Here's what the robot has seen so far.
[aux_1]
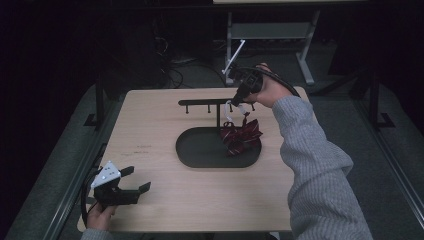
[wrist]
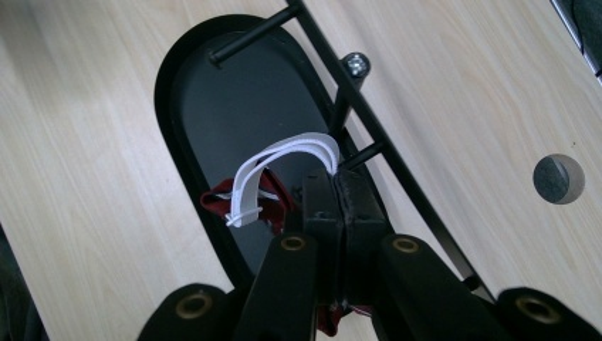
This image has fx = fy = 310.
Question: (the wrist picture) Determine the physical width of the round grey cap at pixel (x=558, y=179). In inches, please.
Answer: 1.9

